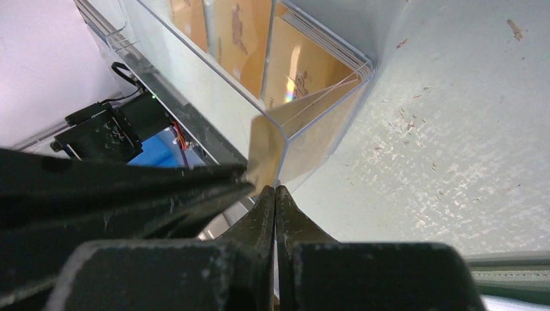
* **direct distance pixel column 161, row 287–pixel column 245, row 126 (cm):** 25.2
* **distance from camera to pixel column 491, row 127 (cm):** 10.8
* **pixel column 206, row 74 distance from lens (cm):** 27.2
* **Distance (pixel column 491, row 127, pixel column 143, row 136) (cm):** 40.8
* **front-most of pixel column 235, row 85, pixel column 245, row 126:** pixel column 235, row 85
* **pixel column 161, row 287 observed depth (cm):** 3.1
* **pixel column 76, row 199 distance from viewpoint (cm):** 9.8
